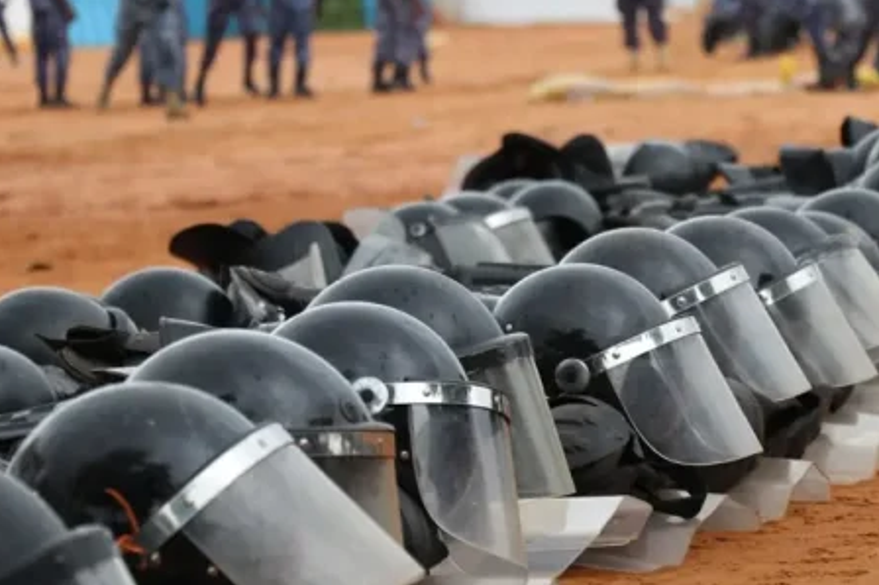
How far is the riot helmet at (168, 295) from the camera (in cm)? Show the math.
Edges: (102, 301), (226, 294)
Physical size: about 30.0 cm
Size in the image = sqrt((226 - 102)^2 + (301 - 294)^2) = 124 px
Focal length: about 4900 px
Distance from the camera = focal length * physical size / size in the image = 4900 * 30.0 / 124 = 1185.5 cm
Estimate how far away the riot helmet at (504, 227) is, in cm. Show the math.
Edges: (462, 191), (546, 265)
Physical size: about 32.0 cm
Size in the image = sqrt((546 - 462)^2 + (265 - 191)^2) = 112 px
Distance from the camera = focal length * physical size / size in the image = 4900 * 32.0 / 112 = 1400.0 cm
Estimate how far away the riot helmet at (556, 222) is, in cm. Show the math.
Edges: (532, 182), (580, 243)
Physical size: about 23.5 cm
Size in the image = sqrt((580 - 532)^2 + (243 - 182)^2) = 78 px
Distance from the camera = focal length * physical size / size in the image = 4900 * 23.5 / 78 = 1476.3 cm
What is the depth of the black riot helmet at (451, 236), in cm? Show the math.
Edges: (393, 211), (509, 262)
Physical size: about 34.7 cm
Size in the image = sqrt((509 - 393)^2 + (262 - 211)^2) = 127 px
Distance from the camera = focal length * physical size / size in the image = 4900 * 34.7 / 127 = 1338.8 cm
